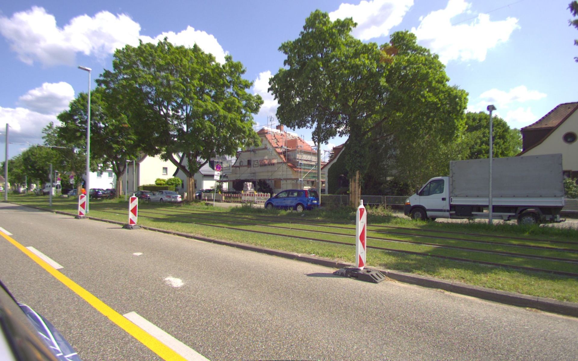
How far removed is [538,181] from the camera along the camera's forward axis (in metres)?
11.3

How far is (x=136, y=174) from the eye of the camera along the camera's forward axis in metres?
61.2

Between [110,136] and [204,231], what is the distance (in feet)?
108

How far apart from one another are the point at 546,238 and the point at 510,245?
2.10m

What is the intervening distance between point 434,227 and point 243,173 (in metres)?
33.6

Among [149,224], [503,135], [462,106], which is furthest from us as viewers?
[503,135]

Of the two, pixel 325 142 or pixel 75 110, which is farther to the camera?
pixel 75 110

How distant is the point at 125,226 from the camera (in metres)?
12.0

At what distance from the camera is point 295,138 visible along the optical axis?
46.3 metres

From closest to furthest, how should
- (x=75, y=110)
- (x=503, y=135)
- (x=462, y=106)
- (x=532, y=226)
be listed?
(x=532, y=226) < (x=462, y=106) < (x=75, y=110) < (x=503, y=135)

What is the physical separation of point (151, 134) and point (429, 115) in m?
21.8

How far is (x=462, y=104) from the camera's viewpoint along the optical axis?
1336 centimetres

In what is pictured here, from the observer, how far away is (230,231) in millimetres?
10901

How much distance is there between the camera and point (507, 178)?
11957 mm

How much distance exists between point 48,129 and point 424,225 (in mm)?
55944

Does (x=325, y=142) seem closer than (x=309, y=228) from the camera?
No

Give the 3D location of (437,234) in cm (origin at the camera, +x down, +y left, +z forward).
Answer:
(181, -517, 1014)

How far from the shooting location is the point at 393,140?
83.8 feet

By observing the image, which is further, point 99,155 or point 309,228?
point 99,155

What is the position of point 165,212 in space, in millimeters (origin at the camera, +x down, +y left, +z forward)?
(2203, 8131, 20480)

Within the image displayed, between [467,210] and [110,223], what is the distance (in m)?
15.6

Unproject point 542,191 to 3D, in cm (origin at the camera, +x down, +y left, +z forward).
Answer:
(45, -961, 1121)

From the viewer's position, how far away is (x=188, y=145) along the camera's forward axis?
24.4m
